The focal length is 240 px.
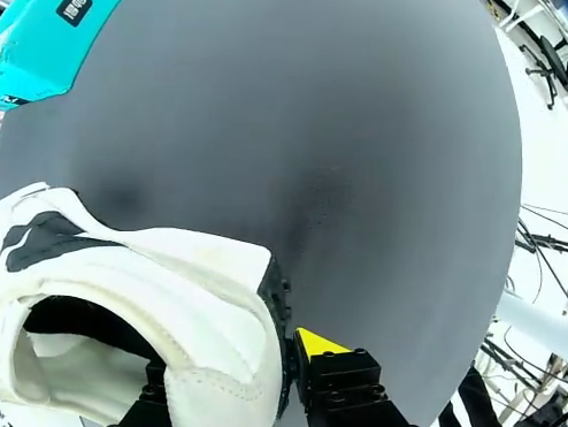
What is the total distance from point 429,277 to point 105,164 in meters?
0.399

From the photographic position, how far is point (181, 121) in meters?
0.226

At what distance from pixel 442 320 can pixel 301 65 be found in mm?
343

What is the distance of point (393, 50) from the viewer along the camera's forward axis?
230 mm

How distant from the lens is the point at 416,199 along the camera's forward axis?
23.5 cm

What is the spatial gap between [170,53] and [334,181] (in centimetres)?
24.4

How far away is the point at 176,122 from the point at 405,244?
273 mm

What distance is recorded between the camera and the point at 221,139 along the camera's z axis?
0.748 feet

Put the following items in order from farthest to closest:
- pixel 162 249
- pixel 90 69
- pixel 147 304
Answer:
pixel 90 69 > pixel 162 249 > pixel 147 304

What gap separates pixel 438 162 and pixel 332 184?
13.5 centimetres

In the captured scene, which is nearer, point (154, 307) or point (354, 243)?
point (154, 307)

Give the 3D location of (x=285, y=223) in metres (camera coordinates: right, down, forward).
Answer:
(0.002, 0.010, 0.232)

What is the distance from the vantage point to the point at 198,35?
0.224 meters

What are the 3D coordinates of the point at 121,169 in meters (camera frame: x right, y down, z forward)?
(-0.180, -0.054, 0.225)

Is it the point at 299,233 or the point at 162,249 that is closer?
the point at 162,249

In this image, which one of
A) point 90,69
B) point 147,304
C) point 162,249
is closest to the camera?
point 147,304

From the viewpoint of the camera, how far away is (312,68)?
0.749ft

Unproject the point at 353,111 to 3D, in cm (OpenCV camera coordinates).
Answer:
(7.3, -10.7, 23.0)

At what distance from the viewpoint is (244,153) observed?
229 millimetres

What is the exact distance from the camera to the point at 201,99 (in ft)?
0.742

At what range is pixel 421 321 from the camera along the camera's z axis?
23.8 centimetres

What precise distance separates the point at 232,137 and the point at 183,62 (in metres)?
0.119

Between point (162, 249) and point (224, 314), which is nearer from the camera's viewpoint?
point (224, 314)
